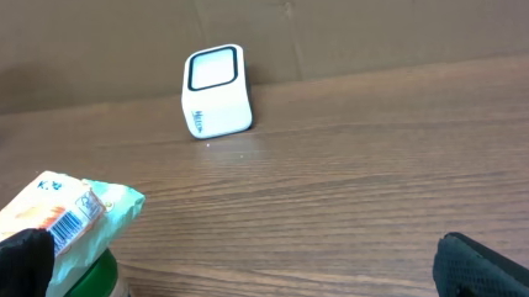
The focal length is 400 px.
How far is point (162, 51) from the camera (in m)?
0.72
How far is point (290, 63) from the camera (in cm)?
65.1
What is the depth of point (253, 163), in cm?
47.0
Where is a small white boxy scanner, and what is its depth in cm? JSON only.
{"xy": [215, 97], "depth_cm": 53.0}
